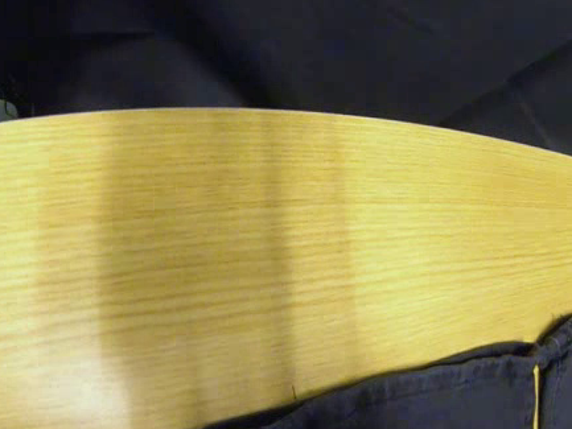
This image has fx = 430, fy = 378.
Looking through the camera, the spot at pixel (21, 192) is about 5.1 in away.
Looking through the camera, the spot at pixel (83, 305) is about 5.0 in away.
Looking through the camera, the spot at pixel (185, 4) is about 22.8 in away.
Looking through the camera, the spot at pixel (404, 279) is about 6.9 in away.
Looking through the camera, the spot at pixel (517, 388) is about 6.9 in away.
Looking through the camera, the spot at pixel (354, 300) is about 6.4 in away.
